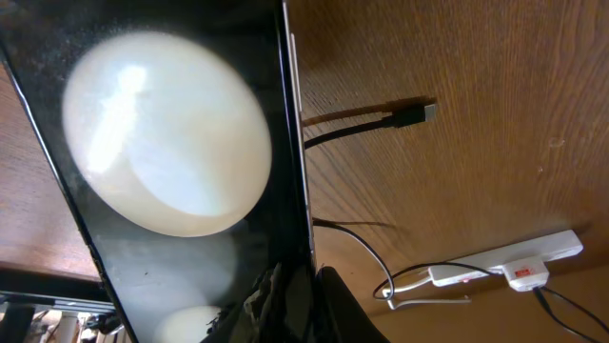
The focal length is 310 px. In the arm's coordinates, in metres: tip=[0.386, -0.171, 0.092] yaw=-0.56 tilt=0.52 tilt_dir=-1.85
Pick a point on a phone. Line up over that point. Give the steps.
Phone: at (238, 271)
Where the gripper would land: (301, 281)
Gap right in the image ≈ -0.020 m
Gap up in the image ≈ -0.001 m
Image right, in the arm's axes = (cos(yaw), sin(yaw)) = (cos(-0.56), sin(-0.56)) = (0.847, -0.531)
Image up, in the arm's axes = (-sin(yaw), cos(yaw)) = (0.531, 0.847)
Move = gap right × image right + gap up × image up = -0.020 × (0.847, -0.531) + (-0.001) × (0.531, 0.847) = (-0.017, 0.010) m
Goal = tip + move = (0.386, -0.171) + (-0.017, 0.010) = (0.369, -0.161) m
Length of the move = √((-0.017)² + 0.010²) = 0.01972 m
Already lined up (within 0.02 m)? 0.01972 < 0.02, so yes
